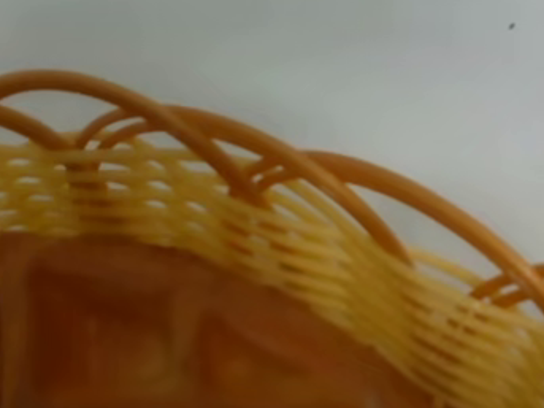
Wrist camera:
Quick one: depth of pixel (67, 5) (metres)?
About 0.200 m from the camera.
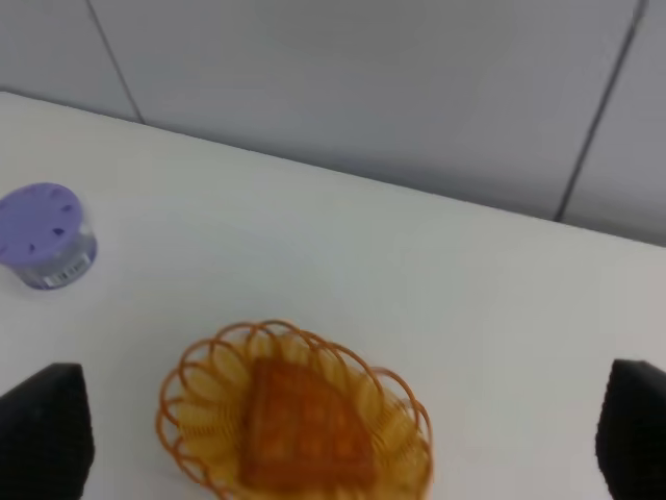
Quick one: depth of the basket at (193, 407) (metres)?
About 0.426 m from the camera.
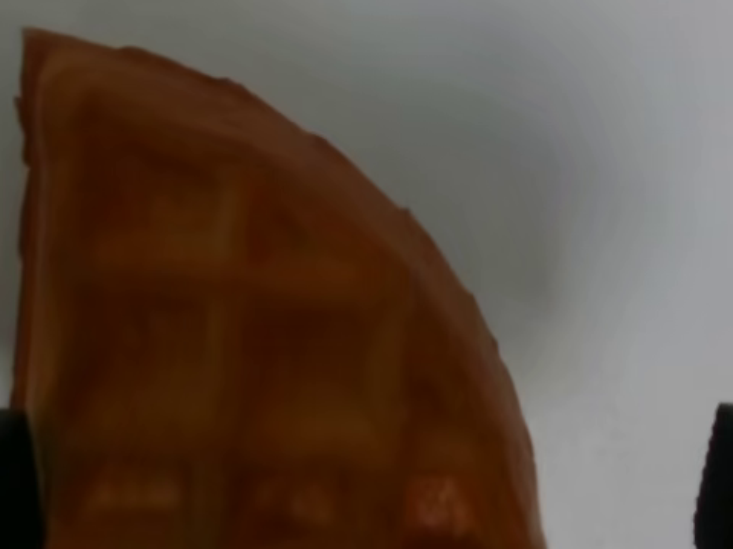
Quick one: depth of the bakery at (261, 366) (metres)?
About 0.122 m from the camera.
